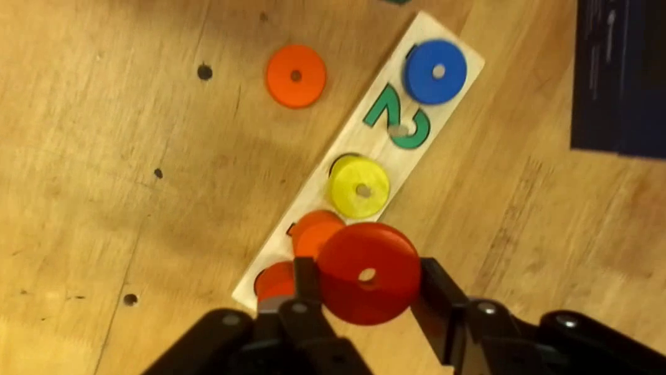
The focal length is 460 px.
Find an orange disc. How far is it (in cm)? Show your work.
Position in the image: (295, 90)
Edges: (295, 45), (295, 108)
Size in the image = 108 - 45 = 63 px
Physical size ≈ 3.7 cm
Distance from the camera = focal length × physical size / size in the image = 460 × 3.7 / 63 = 27.0 cm
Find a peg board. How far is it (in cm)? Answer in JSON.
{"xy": [354, 141], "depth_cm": 29.1}
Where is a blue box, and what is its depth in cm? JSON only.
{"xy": [625, 80], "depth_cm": 26.0}
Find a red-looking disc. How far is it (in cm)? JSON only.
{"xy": [370, 248], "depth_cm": 15.6}
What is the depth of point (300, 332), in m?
0.113
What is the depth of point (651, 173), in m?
0.323
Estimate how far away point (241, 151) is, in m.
0.298
